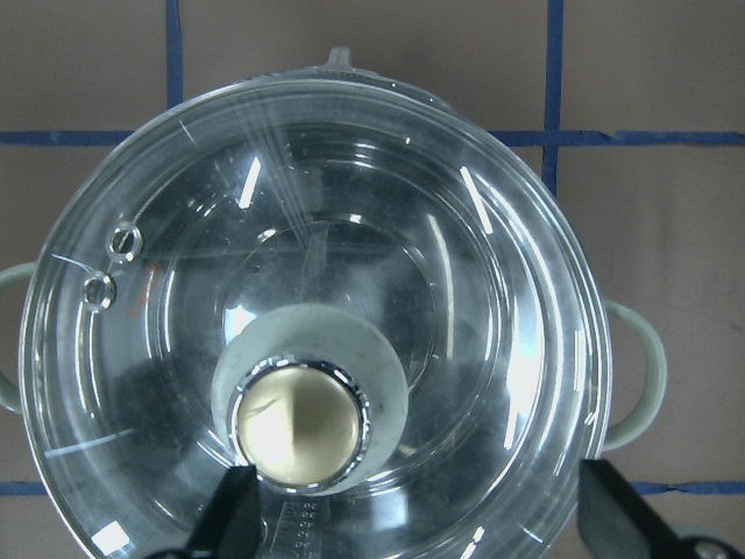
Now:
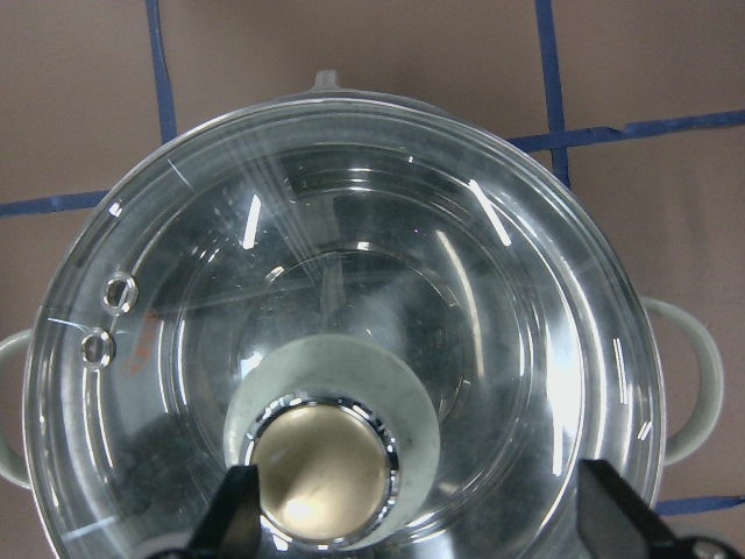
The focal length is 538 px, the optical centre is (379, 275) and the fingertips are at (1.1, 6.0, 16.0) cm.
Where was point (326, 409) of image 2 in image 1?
[310, 371]
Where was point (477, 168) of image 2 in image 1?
[474, 165]
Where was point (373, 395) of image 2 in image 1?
[353, 363]
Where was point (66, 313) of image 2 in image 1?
[69, 252]
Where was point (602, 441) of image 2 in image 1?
[551, 424]
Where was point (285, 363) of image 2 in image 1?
[276, 326]
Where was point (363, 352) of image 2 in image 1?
[349, 323]
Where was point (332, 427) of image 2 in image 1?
[314, 387]
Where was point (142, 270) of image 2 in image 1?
[143, 219]
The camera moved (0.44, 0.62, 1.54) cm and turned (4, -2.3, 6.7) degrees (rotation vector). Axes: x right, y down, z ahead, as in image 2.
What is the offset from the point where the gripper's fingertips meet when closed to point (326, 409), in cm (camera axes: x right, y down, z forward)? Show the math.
Match in image 1: (310, 371)
Lens distortion: small
Without the rotation = (310, 371) rotated by (-4, 2.3, -6.7) degrees = (345, 416)
Parallax in x = 345 - 326 = 19 px
Pixels from centre = 345 - 379 = -34 px
Depth = (focal length * move right - pixels from centre * move ahead) / parallax = (538 * 0.44 - (-34) * 1.54) / 19 = (236.72 - (-52.36)) / 19 = 289.08 / 19 = 15.2 cm
Right of the camera = (x - centre x) * depth / focal length = (326 - 379) * 15.2 / 538 = -1.5 cm
Down from the camera = (y - centre y) * depth / focal length = (409 - 275) * 15.2 / 538 = 3.8 cm
Offset = (right, down, depth) - fingertips = (-1.5, 3.8, 15.2) - (1.1, 6.0, 16.0) = (-2.6, -2.2, -0.8) cm
If I closed now, would that point be between the fingertips? no
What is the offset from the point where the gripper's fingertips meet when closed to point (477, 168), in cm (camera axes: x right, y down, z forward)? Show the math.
Match in image 1: (474, 165)
Lens distortion: small
Without the rotation = (474, 165) rotated by (-4, 2.3, -6.7) degrees = (484, 191)
Parallax in y = 191 - 168 = 23 px
Pixels from centre = 191 - 275 = -84 px
Depth = (focal length * move down - pixels from centre * move ahead) / parallax = (538 * 0.62 - (-84) * 1.54) / 23 = (333.56 - (-129.36)) / 23 = 462.92 / 23 = 20.1 cm
Right of the camera = (x - centre x) * depth / focal length = (477 - 379) * 20.1 / 538 = 3.7 cm
Down from the camera = (y - centre y) * depth / focal length = (168 - 275) * 20.1 / 538 = -4.0 cm
Offset = (right, down, depth) - fingertips = (3.7, -4.0, 20.1) - (1.1, 6.0, 16.0) = (2.6, -10.0, 4.1) cm
If I closed now, would that point be between the fingertips? no
